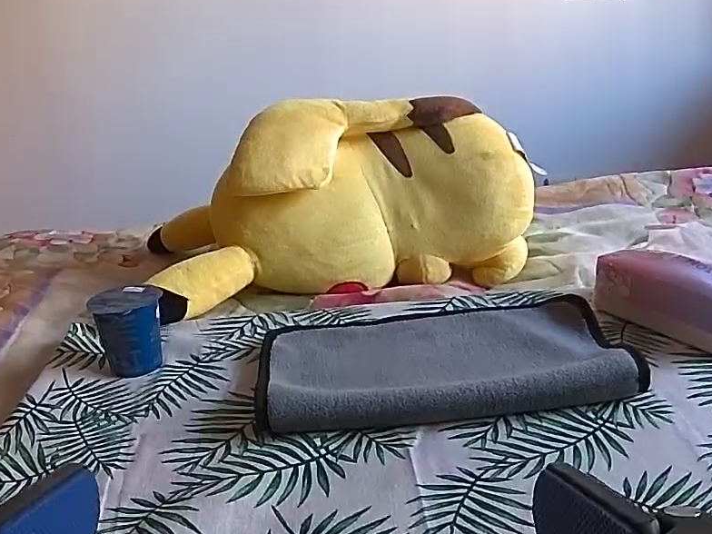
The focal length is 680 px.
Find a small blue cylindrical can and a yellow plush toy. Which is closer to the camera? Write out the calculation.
Small blue cylindrical can: pixel (124, 312), depth ≈ 56.0 cm
Yellow plush toy: pixel (326, 193), depth ≈ 74.5 cm
Compare the depths: 56.0 < 74.5
Closer to the camera: small blue cylindrical can
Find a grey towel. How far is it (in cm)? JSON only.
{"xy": [488, 362], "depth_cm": 53.0}
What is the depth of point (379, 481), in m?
0.42
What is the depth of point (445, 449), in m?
0.45
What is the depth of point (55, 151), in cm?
177.8
